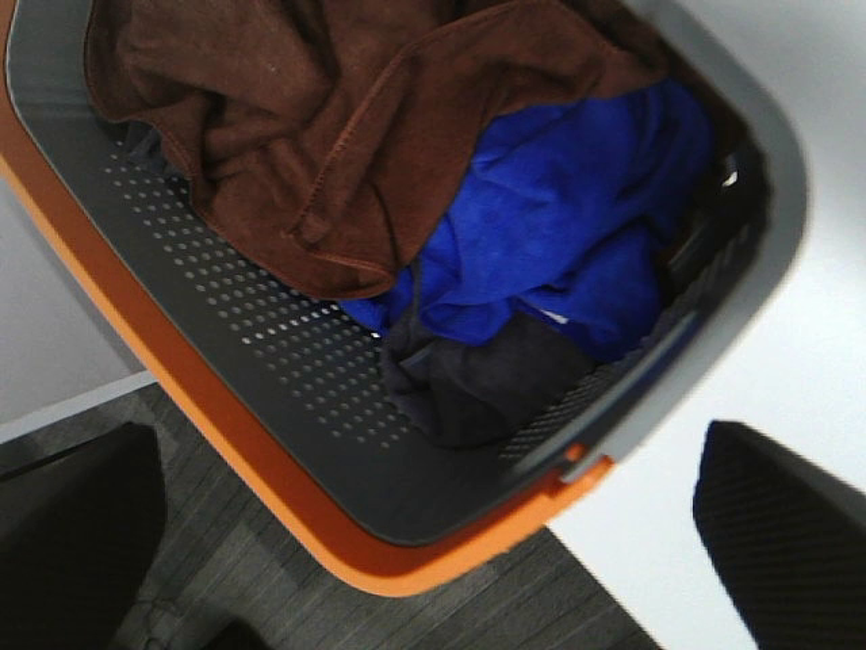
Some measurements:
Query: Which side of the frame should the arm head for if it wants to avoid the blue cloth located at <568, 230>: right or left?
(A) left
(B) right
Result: A
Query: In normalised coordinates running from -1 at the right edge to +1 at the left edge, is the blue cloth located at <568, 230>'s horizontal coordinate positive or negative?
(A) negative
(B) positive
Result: A
